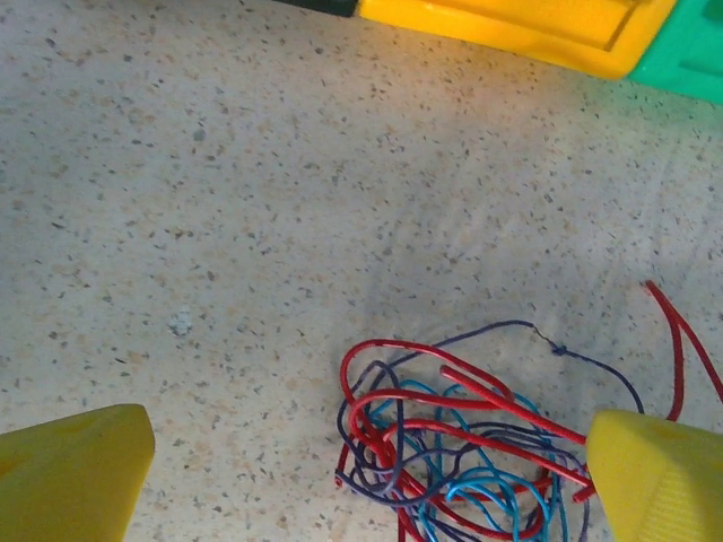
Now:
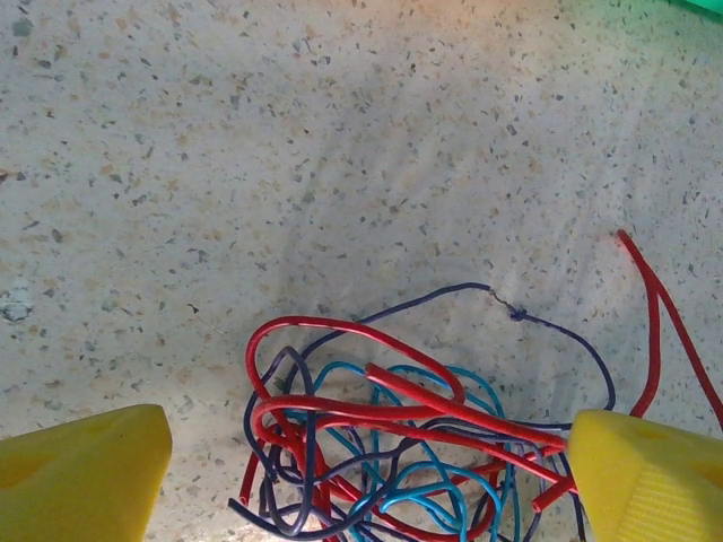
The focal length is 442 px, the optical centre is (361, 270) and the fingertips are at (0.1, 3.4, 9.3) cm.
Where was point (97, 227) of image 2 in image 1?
[237, 270]
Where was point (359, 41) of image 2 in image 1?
[426, 134]
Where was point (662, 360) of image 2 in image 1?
[699, 400]
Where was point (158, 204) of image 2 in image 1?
[279, 254]
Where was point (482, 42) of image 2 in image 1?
[522, 131]
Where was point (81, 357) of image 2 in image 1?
[221, 365]
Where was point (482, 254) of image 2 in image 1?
[526, 298]
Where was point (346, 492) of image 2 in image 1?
[414, 489]
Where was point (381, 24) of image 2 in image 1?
[442, 121]
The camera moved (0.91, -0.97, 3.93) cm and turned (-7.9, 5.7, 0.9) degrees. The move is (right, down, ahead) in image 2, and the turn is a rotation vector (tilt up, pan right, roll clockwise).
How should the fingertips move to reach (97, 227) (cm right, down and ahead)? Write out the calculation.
Same point in image 1: (237, 270)
Lens distortion: small
Corrected for the turn = (237, 270) rotated by (7.9, -5.7, -0.9) degrees = (186, 210)
Disparity in x = 186 - 97 = 89 px
Pixels from centre = 186 - 361 = -175 px
Depth = (focal length * move right - pixels from centre * move ahead) / disparity = (442 * 0.91 - (-175) * 3.93) / 89 = (402.22 - (-687.75)) / 89 = 1089.97 / 89 = 12.2 cm
Right of the camera = (x - centre x) * depth / focal length = (97 - 361) * 12.2 / 442 = -7.3 cm
Down from the camera = (y - centre y) * depth / focal length = (227 - 270) * 12.2 / 442 = -1.2 cm
From the fingertips = (right, down, depth) - fingertips = (-7.3, -1.2, 12.2) - (0.1, 3.4, 9.3) = (-7.4, -4.6, 2.9) cm
Would the fingertips close on that exact spot? no
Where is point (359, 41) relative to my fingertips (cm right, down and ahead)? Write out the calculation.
Same point in image 1: (426, 134)
Lens distortion: small, but there's too little parallax to triangulate reliably
Depth by eye: about 14.5 cm
Right of the camera = (x - centre x) * depth / focal length = (359 - 361) * 14.5 / 442 = -0.1 cm
Down from the camera = (y - centre y) * depth / focal length = (41 - 270) * 14.5 / 442 = -7.5 cm
From the fingertips = (right, down, depth) - fingertips = (-0.1, -7.5, 14.5) - (0.1, 3.4, 9.3) = (-0.2, -10.9, 5.2) cm
Would the fingertips close on that exact spot? no
